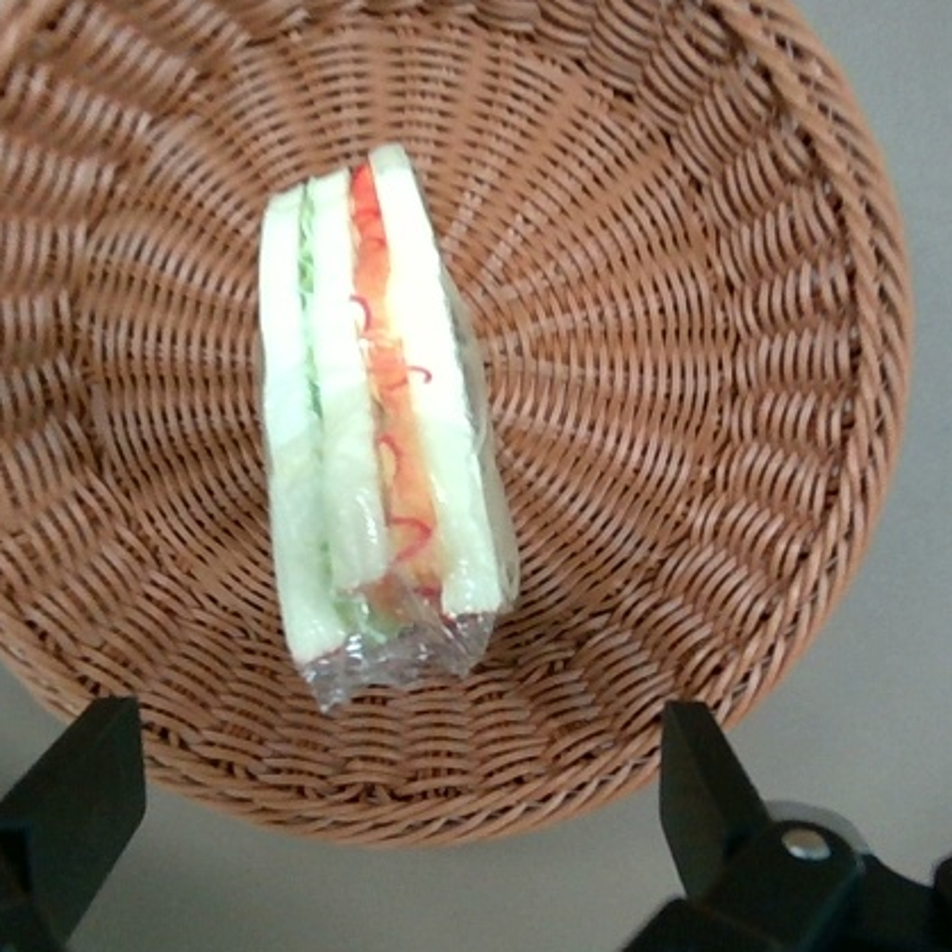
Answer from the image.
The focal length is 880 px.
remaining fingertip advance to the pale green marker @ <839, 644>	pale green marker not found
